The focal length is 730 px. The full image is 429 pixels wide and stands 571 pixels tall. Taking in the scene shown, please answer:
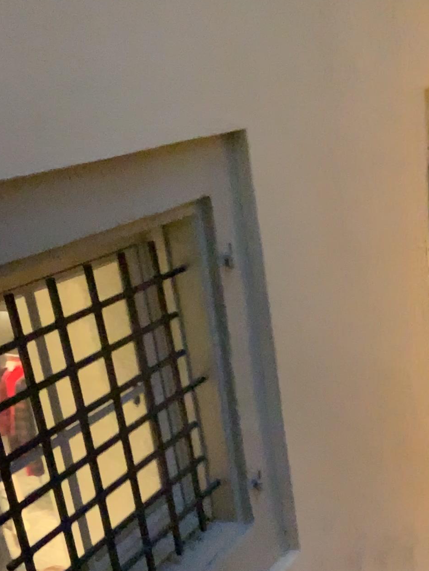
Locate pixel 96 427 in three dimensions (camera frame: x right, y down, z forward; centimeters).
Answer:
(-33, 40, 207)

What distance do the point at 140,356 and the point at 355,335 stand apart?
102cm

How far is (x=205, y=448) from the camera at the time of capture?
2.10 metres

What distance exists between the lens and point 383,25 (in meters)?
2.79

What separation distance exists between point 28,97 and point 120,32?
311mm

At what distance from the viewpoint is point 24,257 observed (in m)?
1.44

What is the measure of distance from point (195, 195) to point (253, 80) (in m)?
0.40

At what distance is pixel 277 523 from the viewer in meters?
2.29

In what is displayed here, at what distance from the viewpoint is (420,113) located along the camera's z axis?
325 centimetres

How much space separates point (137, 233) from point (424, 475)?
2.28m

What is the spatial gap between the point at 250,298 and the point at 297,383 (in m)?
0.39

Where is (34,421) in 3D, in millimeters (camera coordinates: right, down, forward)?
(-393, 298, 1611)

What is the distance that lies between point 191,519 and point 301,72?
139 centimetres

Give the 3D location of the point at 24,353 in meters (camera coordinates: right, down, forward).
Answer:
(-0.42, 0.15, 1.62)

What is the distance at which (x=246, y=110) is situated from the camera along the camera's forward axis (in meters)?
2.01

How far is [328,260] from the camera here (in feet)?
8.07

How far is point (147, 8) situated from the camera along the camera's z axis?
164cm

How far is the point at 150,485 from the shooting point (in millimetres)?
2120
